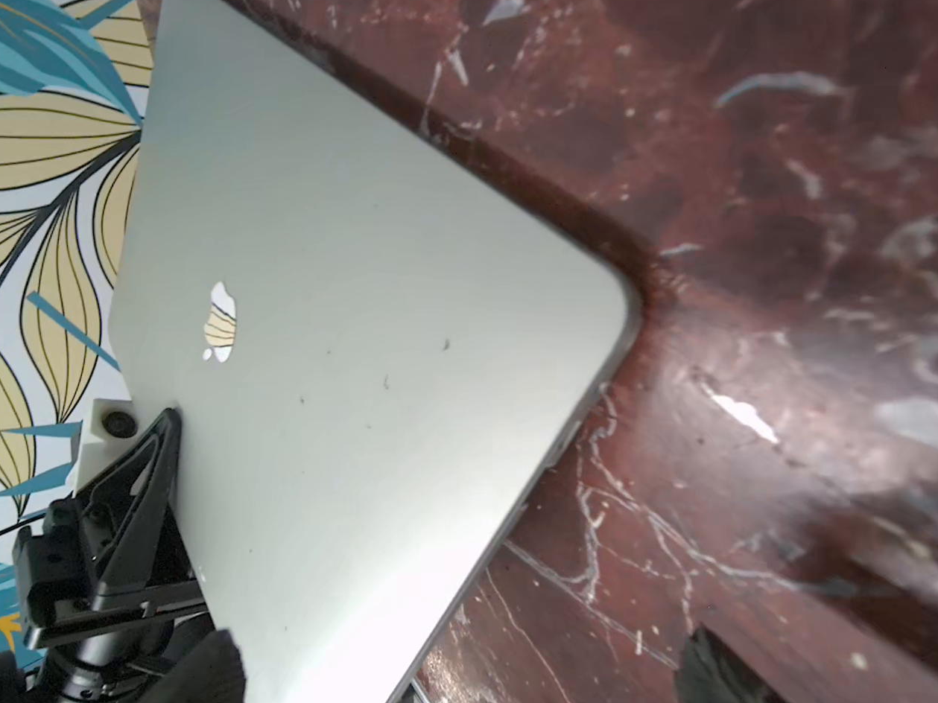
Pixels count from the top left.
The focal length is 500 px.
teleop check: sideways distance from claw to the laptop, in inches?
Left 0.9 in
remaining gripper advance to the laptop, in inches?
2.8 in
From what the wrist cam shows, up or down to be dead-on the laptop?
Up
